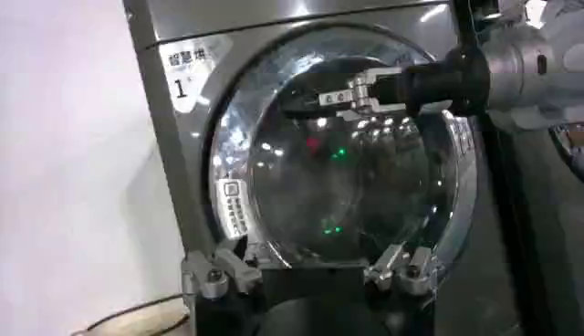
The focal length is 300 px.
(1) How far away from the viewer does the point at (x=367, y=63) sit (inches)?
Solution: Approximately 16.9 in
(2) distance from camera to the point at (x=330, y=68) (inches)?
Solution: Approximately 17.0 in
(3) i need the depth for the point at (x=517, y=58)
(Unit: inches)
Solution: Approximately 11.4 in
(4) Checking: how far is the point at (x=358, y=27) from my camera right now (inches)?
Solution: Approximately 16.6 in
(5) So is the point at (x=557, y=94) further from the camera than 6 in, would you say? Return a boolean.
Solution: True
